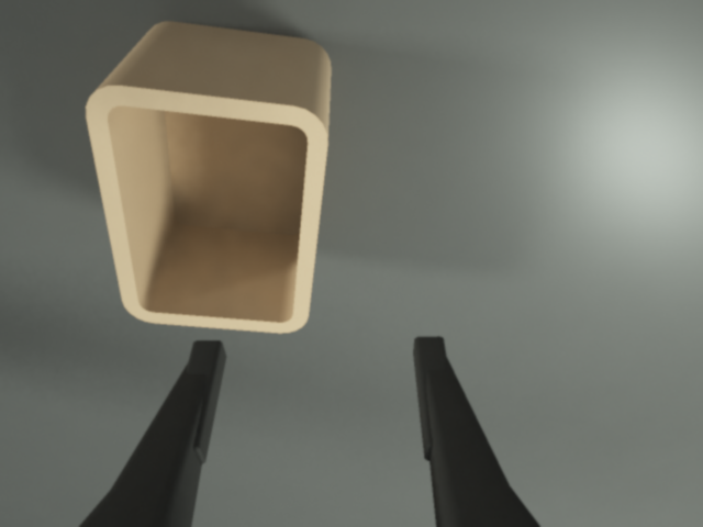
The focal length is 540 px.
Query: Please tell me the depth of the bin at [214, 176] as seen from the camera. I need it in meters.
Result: 0.232 m
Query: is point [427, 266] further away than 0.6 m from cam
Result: Nope
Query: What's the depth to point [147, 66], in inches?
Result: 6.3 in
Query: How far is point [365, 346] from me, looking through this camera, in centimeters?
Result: 30.8 cm
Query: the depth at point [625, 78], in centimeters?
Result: 21.0 cm
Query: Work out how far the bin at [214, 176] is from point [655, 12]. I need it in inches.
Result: 7.1 in
